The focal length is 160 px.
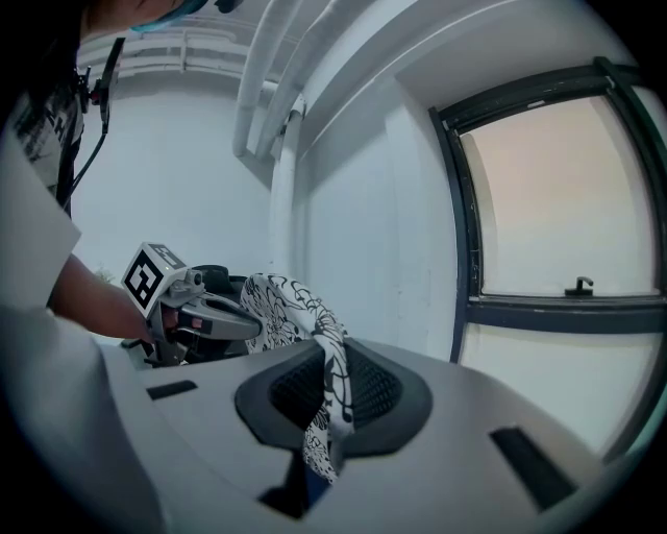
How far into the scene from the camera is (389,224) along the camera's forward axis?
0.475 m

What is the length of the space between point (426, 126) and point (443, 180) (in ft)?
0.791

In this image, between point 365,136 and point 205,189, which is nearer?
point 365,136

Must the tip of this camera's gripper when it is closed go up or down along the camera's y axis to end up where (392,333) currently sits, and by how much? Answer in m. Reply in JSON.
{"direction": "down", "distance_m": 0.171}

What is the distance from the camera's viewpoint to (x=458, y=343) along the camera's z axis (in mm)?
470

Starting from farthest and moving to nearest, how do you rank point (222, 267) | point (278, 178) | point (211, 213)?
point (211, 213)
point (222, 267)
point (278, 178)

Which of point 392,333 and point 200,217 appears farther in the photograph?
point 200,217

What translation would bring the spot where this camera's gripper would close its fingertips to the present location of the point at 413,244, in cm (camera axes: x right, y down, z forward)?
(20.7, -10.0, 28.3)

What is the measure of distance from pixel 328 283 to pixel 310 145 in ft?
3.352

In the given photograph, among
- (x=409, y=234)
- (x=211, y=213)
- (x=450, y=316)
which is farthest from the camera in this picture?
(x=211, y=213)

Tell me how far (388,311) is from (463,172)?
0.609m

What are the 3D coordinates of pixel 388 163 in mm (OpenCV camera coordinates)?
(172, -334, 465)

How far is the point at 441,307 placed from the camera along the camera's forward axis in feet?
1.296

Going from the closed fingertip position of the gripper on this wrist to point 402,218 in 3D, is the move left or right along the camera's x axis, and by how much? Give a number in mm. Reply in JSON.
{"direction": "right", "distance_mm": 192}

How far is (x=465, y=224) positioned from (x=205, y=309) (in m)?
0.732

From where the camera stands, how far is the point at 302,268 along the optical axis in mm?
1066

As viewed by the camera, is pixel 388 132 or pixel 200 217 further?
pixel 200 217

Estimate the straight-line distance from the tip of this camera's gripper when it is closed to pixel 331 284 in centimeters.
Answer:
65.7

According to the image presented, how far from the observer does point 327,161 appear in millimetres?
806

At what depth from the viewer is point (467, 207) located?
18.61 inches

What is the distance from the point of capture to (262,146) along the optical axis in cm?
98.9

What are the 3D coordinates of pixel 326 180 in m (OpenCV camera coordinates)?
(-0.057, -0.451, 0.812)

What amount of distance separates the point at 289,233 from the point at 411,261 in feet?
2.002

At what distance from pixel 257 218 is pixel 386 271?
3.665 ft

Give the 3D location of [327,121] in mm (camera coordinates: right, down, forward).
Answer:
(-60, -903, 808)

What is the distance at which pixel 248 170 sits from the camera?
110.0cm

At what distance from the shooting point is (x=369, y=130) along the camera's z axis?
0.526m
